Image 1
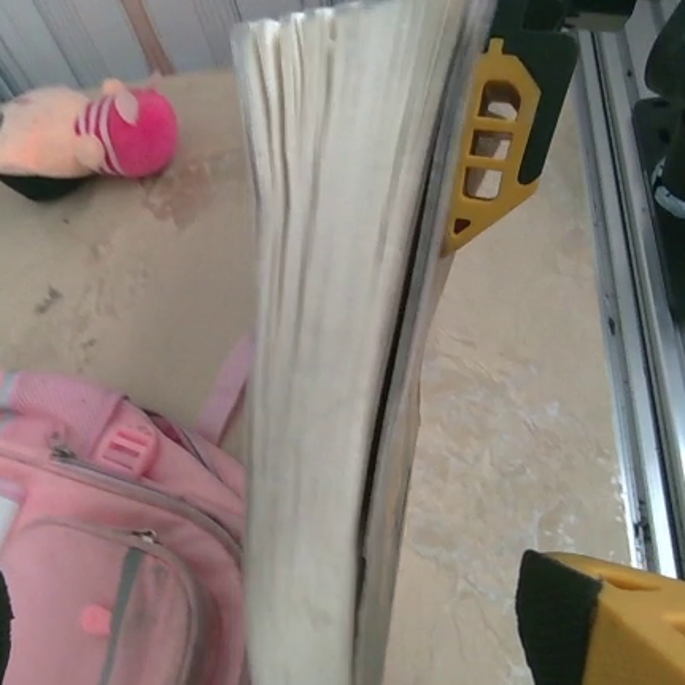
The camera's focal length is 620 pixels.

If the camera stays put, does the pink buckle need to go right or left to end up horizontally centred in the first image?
right

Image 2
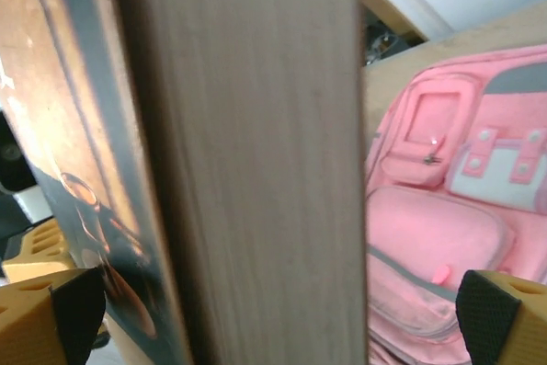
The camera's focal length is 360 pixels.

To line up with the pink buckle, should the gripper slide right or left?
right

